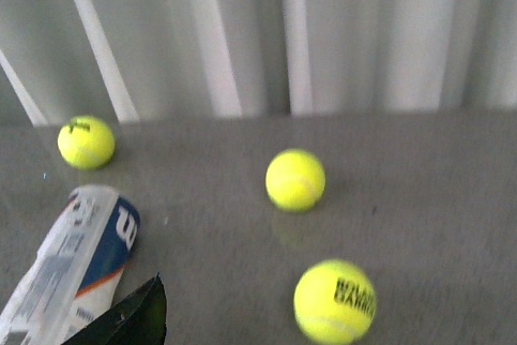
1. Report the distance the ball at pixel 335,298 lies ahead of the fingertips along the gripper's heading.
around 6.8 in
2. lateral/vertical alignment correction for the ball at pixel 335,298
0.7 in right; 6.6 in down
